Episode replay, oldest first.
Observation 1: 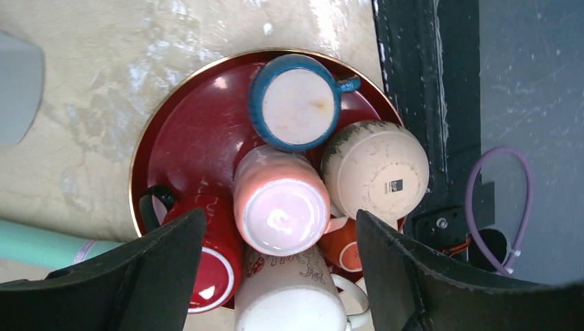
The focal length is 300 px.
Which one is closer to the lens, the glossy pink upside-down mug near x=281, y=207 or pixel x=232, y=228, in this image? glossy pink upside-down mug near x=281, y=207
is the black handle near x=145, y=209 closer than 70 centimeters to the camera Yep
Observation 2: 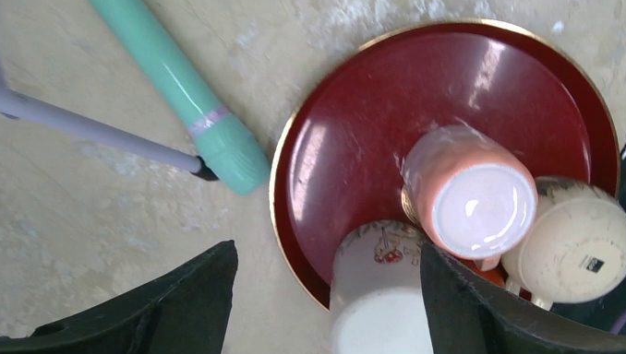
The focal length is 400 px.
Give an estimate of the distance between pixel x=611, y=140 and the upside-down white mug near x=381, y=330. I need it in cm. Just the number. 24.5
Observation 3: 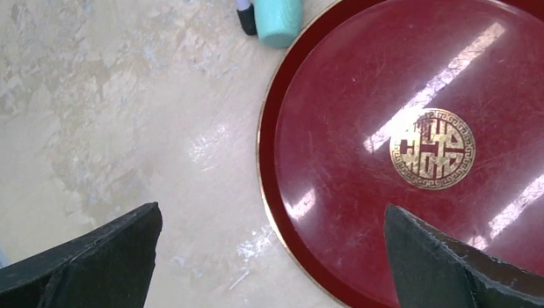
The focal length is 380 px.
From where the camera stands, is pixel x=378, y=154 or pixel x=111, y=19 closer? pixel x=378, y=154
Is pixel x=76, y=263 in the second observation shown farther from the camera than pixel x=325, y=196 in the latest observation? Yep
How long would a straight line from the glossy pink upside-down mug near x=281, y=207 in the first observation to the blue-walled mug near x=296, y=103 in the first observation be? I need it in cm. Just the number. 8.6
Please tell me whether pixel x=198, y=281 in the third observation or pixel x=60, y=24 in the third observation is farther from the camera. pixel x=60, y=24 in the third observation
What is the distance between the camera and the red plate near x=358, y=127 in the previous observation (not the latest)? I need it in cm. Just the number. 34.1
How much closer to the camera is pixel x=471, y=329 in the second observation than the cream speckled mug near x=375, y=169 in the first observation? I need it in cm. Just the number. 16.4
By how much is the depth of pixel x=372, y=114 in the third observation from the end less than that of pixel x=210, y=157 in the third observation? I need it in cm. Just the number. 5.0
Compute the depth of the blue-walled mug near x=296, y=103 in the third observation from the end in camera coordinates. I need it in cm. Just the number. 24.5
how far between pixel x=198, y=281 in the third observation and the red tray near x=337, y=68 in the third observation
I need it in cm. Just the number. 24.1
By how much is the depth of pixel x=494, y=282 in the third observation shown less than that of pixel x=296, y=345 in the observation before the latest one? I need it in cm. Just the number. 35.1
